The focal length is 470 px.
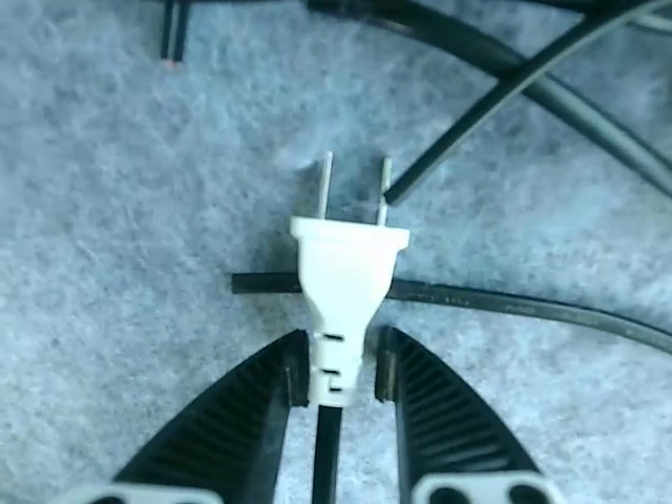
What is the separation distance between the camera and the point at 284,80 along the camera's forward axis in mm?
103

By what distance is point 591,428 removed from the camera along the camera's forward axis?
148 mm

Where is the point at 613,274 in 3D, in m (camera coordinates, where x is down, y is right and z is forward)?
(0.006, 0.070, 0.124)

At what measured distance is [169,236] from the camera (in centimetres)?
12.0

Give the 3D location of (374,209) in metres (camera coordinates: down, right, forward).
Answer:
(-0.011, 0.007, 0.117)

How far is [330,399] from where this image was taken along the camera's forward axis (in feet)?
0.393

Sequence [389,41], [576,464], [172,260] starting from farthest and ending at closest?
1. [576,464]
2. [172,260]
3. [389,41]

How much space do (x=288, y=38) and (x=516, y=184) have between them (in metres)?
0.061

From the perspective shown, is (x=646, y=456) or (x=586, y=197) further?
(x=646, y=456)

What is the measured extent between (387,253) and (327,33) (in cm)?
4.9

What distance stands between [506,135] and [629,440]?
0.358ft

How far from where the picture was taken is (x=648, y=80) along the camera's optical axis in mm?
103

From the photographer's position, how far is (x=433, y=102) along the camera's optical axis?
0.105m

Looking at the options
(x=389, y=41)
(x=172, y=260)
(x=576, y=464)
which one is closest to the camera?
(x=389, y=41)

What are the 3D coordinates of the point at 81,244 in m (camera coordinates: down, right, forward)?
(-0.002, -0.067, 0.121)

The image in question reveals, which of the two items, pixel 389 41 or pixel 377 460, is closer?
pixel 389 41

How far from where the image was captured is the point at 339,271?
0.368 feet

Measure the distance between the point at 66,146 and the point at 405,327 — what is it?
9.5 cm

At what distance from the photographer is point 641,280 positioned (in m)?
0.125

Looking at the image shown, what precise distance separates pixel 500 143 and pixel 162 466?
9.6 cm

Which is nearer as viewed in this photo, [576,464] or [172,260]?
[172,260]

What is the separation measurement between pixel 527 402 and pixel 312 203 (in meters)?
0.089

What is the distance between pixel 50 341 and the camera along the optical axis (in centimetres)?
13.5
